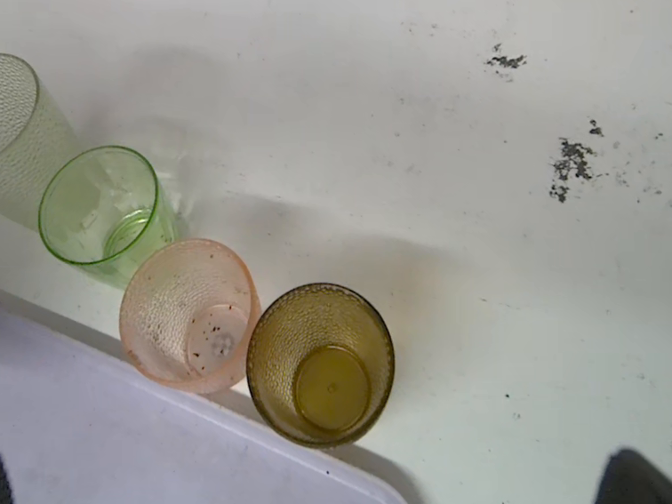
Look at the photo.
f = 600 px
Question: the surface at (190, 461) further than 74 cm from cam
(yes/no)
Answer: no

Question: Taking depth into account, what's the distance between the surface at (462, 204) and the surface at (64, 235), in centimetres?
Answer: approx. 26.0 cm

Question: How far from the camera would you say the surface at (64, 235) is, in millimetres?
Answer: approx. 368 mm

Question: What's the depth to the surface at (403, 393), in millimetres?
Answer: approx. 378 mm

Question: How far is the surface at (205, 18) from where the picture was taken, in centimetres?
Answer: approx. 49.2 cm

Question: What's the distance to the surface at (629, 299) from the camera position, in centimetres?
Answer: approx. 38.6 cm

